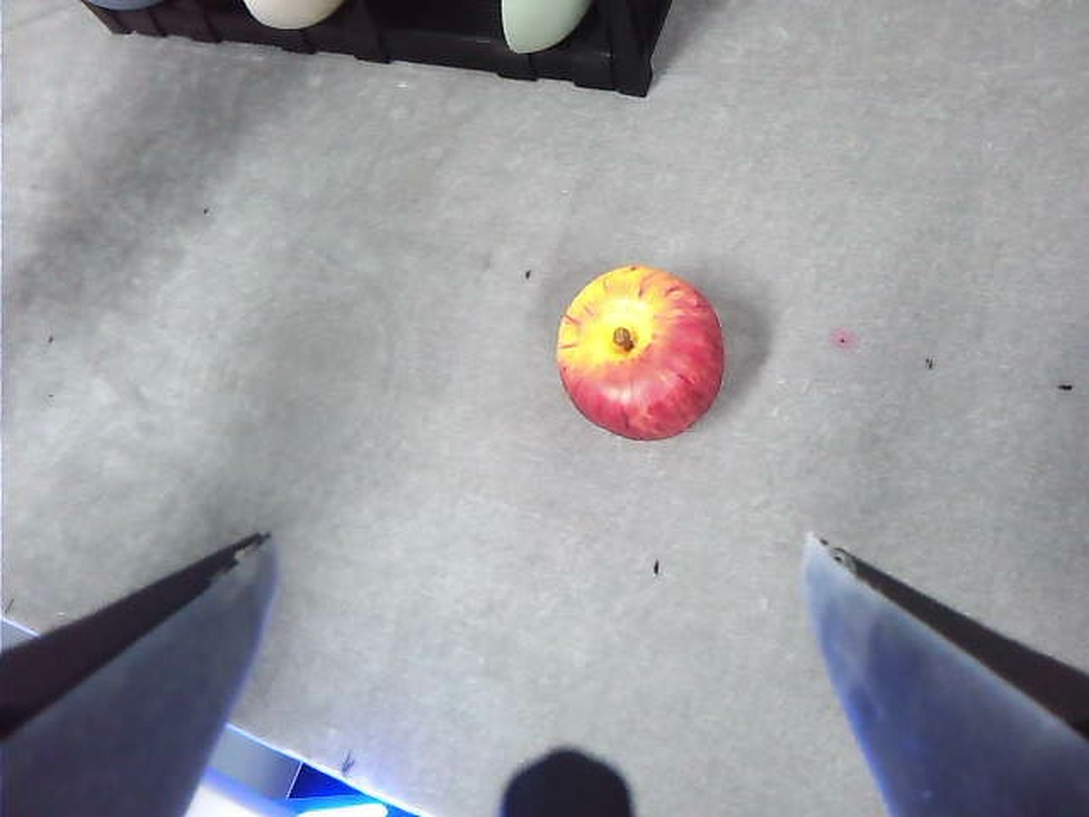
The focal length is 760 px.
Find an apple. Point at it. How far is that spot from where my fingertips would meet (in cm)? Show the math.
Where the fingertips would meet: pixel (557, 554), depth: about 13.4 cm
Apple: pixel (640, 354), depth: about 30.7 cm
Forward = object depth - fingertip depth = 30.7 - 13.4 = 17.3 cm
Right of the fingertips: about 3.3 cm
Down from the fingertips: about -4.7 cm
Total distance = sqrt(forward^2 + right^2 + down^2) = sqrt(17.3^2 + 3.3^2 + (-4.7)^2) = 18.2 cm
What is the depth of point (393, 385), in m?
0.399
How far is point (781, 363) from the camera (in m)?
0.354
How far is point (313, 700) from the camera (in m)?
0.357
